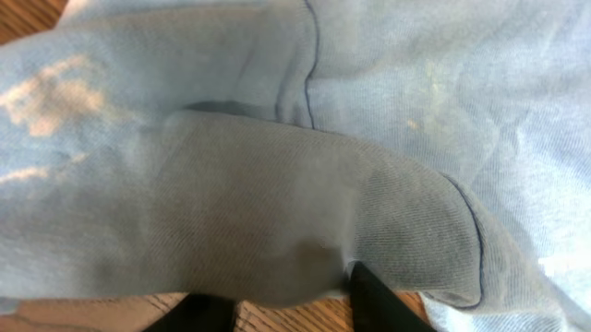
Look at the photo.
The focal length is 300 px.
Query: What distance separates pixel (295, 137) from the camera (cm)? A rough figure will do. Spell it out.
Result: nine centimetres
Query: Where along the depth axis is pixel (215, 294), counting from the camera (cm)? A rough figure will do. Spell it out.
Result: seven centimetres
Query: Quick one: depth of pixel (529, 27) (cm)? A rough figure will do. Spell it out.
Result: ten centimetres
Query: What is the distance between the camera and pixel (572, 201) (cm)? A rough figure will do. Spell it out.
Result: eleven centimetres
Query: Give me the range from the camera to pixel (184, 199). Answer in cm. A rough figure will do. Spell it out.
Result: nine centimetres
